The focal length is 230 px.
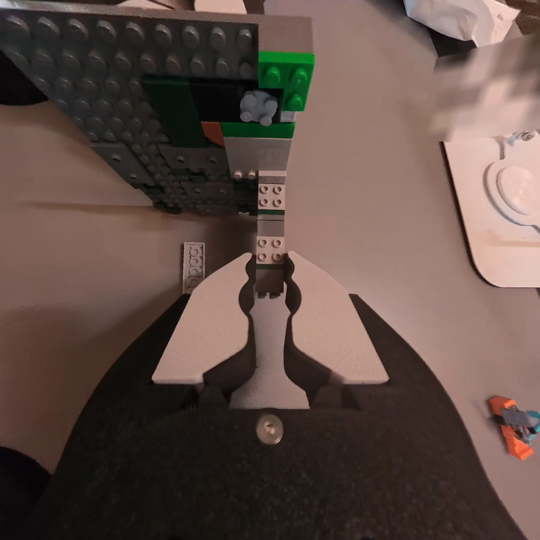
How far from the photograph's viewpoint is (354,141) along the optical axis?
0.25m

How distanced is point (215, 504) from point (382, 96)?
1.216 ft

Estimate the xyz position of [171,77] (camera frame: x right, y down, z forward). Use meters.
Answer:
(-0.034, -0.067, 0.078)

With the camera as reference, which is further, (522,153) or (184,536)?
(522,153)

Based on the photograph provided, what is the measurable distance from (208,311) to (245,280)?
2.4 centimetres

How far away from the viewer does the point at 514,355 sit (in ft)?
0.72

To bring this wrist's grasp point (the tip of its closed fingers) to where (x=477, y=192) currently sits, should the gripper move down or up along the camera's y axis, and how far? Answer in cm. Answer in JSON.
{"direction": "up", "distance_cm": 8.0}

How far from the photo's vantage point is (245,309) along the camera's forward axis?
102 millimetres

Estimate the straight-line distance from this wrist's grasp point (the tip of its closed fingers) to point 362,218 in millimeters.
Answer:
129

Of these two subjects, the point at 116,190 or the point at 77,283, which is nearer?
the point at 77,283

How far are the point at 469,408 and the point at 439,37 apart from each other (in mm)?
475

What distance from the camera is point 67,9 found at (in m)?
0.06

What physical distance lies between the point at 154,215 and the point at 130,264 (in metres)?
0.04

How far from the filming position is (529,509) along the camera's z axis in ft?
0.61

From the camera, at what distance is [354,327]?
79 mm

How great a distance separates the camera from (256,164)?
121 millimetres

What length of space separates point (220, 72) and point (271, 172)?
0.06m

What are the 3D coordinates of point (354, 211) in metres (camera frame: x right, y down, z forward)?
(0.084, -0.058, 0.225)

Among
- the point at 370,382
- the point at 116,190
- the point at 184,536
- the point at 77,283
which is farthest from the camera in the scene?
the point at 116,190

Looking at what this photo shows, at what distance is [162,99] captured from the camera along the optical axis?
0.274 feet

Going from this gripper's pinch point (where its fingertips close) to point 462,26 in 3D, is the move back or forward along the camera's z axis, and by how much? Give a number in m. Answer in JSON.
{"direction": "forward", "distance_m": 0.146}

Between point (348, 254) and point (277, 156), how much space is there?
0.13 m

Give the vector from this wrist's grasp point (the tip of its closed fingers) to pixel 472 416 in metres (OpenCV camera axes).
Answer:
(0.176, 0.136, 0.053)

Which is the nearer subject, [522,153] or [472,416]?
[472,416]

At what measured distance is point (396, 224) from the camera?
0.759 ft

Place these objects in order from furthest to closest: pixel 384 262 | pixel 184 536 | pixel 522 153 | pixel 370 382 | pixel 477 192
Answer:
pixel 522 153 > pixel 477 192 > pixel 384 262 > pixel 370 382 > pixel 184 536

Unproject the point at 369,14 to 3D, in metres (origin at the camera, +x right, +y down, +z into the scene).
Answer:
(0.134, -0.344, 0.305)
